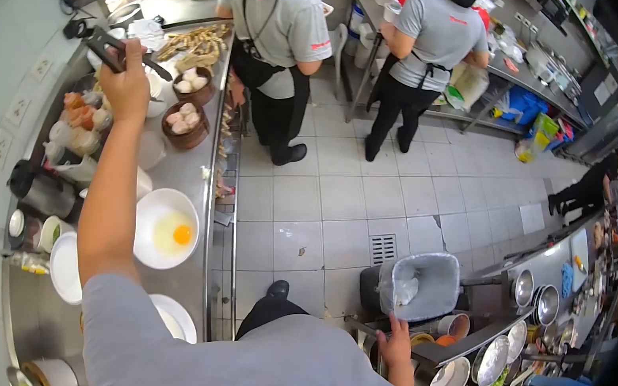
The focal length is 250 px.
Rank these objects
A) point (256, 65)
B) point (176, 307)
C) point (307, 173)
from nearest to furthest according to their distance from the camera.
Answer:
1. point (176, 307)
2. point (256, 65)
3. point (307, 173)

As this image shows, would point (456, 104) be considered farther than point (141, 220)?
Yes

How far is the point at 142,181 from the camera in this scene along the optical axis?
54.8cm

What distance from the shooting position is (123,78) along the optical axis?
0.747 feet

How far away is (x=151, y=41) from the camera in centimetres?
73.6

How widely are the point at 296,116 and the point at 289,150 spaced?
391 millimetres

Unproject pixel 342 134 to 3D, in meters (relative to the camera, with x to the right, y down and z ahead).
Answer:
(0.259, -0.437, 1.785)

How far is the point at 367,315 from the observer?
4.640 feet

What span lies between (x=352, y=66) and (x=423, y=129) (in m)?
0.812

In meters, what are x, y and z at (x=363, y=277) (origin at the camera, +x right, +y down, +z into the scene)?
(0.356, 0.537, 1.467)

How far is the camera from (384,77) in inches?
42.24

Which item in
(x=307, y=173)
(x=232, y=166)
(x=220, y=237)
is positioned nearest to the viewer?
(x=232, y=166)

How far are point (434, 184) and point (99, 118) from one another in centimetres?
205.4

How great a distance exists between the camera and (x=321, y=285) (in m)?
1.436

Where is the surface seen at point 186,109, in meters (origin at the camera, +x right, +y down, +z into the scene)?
(-0.338, -0.234, 0.592)

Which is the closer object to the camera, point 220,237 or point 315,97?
point 220,237

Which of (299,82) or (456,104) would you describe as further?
(456,104)

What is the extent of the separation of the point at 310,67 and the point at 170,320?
2.739 feet

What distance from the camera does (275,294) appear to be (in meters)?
1.366

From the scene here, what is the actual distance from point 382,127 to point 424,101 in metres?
0.334

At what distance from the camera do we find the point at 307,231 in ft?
4.979

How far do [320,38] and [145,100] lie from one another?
583 millimetres

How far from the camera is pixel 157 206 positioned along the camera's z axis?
0.507 m
